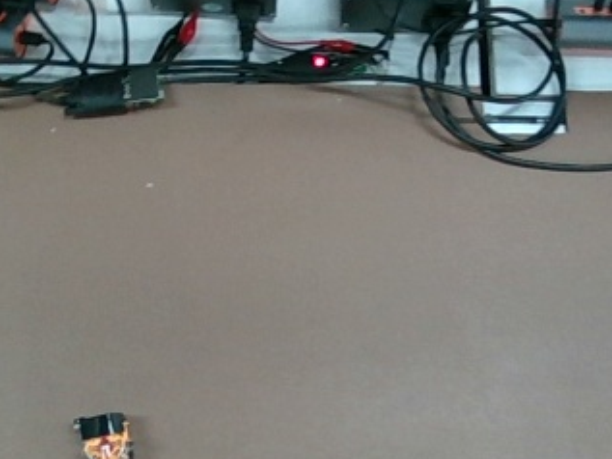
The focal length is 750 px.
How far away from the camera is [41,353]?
62.6 cm

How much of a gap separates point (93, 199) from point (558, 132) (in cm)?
43.0

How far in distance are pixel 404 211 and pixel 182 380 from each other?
0.245 m

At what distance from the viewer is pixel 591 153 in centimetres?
69.5

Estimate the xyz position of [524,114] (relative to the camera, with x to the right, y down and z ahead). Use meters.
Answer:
(0.203, -0.106, 0.701)

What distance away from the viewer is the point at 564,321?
0.647 metres

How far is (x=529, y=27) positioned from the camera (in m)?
0.715

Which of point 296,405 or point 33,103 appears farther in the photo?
point 33,103

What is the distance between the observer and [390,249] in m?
0.663

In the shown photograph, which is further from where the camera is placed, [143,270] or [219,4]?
[219,4]

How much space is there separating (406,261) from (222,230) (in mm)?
164

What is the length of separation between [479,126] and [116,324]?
1.220 ft

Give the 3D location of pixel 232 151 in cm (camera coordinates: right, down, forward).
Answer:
(-6.7, -7.0, 68.6)

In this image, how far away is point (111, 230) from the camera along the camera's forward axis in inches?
26.02

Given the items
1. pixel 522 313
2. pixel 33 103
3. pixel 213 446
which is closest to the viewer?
pixel 213 446

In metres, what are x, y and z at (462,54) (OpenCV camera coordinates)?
(0.147, -0.164, 0.715)

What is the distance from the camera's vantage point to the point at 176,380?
622 mm

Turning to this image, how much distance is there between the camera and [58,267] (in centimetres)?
65.0

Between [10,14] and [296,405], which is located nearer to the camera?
[296,405]

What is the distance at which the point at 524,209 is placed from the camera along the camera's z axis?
67.7 centimetres

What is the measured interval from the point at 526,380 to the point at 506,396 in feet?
0.072

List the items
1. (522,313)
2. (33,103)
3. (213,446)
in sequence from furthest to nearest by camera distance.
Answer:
(33,103)
(522,313)
(213,446)

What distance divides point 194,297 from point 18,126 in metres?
0.230
